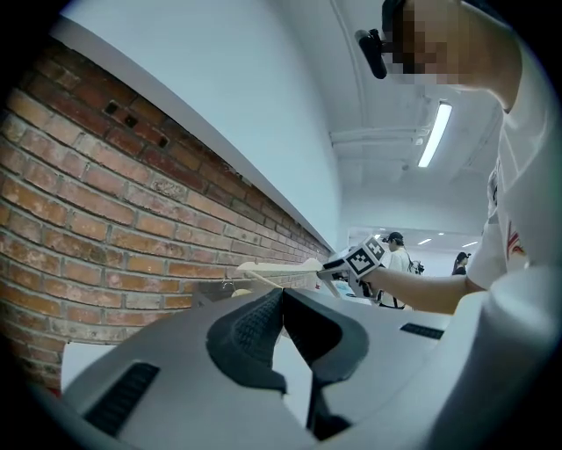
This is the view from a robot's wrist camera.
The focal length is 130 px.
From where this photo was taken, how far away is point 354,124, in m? About 1.544 m from the camera.
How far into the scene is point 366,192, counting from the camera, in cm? 271.2 cm or so.
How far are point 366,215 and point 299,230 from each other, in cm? About 227.6 cm, straight-line.
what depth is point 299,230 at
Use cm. Somewhere near 118.8 cm.
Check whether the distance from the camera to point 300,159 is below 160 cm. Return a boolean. True
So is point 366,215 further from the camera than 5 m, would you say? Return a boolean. False
